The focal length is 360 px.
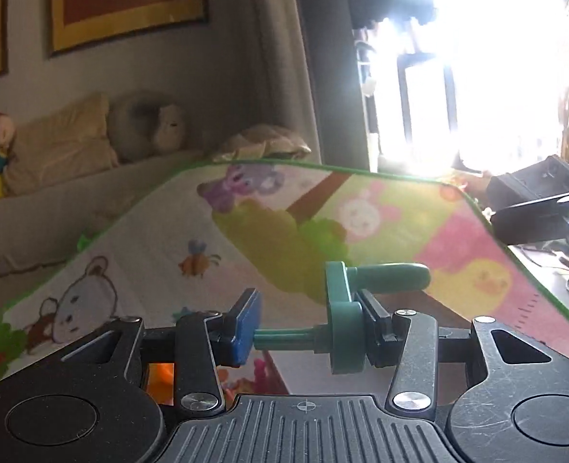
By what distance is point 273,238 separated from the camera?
61.4cm

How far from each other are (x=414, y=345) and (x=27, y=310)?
33.89 inches

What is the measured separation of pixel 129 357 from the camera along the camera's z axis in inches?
3.08

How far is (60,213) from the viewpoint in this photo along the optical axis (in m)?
1.10

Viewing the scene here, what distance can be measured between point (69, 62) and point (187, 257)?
1.13 metres

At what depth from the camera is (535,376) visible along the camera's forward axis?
60 mm

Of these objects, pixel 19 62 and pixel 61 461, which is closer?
pixel 61 461

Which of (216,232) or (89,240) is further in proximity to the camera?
(89,240)

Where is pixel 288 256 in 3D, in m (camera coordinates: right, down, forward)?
(0.007, 0.041, 0.596)

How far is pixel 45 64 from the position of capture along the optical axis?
1129 millimetres

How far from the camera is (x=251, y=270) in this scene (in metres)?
0.60

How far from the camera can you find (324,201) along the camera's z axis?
62.8cm

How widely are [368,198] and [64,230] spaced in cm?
105.6

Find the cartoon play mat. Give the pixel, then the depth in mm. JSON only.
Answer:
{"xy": [150, 258], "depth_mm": 668}

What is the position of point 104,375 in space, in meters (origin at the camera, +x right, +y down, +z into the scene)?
(-0.040, 0.032, 0.068)

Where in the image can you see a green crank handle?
(347, 306)

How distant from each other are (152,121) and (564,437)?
1.40 m

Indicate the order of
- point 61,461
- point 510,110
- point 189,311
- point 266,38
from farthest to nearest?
point 510,110 > point 266,38 > point 189,311 > point 61,461

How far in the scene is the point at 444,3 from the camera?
1891mm
